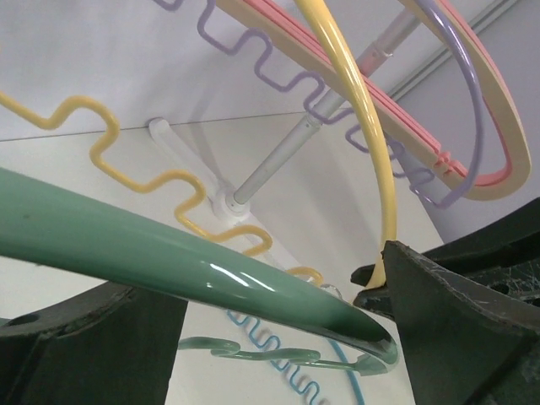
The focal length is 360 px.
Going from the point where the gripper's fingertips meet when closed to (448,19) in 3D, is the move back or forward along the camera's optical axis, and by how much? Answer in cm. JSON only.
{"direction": "forward", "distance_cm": 10.9}

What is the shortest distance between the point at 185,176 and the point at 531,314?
56.4cm

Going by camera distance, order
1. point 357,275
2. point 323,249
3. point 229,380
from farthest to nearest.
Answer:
1. point 323,249
2. point 229,380
3. point 357,275

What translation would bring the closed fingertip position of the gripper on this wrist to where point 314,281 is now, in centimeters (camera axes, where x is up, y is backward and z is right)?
(-12.0, -48.1, 7.1)

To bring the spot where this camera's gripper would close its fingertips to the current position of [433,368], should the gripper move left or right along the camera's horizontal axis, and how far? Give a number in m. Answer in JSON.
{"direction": "right", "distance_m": 0.037}

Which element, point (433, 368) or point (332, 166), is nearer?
point (433, 368)

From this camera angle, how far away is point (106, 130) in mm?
565

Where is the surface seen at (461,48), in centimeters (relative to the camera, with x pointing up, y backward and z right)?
(11.6, -26.3, 14.5)

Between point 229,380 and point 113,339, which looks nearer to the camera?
point 113,339

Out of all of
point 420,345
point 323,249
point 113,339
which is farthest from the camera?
point 323,249

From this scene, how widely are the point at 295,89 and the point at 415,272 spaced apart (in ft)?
2.165

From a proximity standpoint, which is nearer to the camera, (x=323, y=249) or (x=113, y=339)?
(x=113, y=339)

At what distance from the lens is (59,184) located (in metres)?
0.507

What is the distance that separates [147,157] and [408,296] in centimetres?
54.0

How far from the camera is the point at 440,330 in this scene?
91 millimetres

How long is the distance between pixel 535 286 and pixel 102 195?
51.7cm

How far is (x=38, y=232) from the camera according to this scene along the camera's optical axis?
0.228ft

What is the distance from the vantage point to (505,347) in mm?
63

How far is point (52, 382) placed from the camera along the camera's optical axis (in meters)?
0.064

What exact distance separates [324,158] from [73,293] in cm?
54.6

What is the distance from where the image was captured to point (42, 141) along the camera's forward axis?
520mm

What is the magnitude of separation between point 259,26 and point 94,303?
0.283 m

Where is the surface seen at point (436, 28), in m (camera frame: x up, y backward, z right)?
(0.131, -0.263, 0.125)

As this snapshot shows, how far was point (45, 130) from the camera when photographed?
511mm

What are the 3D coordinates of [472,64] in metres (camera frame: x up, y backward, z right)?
(0.108, -0.272, 0.157)

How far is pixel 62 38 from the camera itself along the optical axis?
1.288 feet

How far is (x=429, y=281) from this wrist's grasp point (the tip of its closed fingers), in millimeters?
63
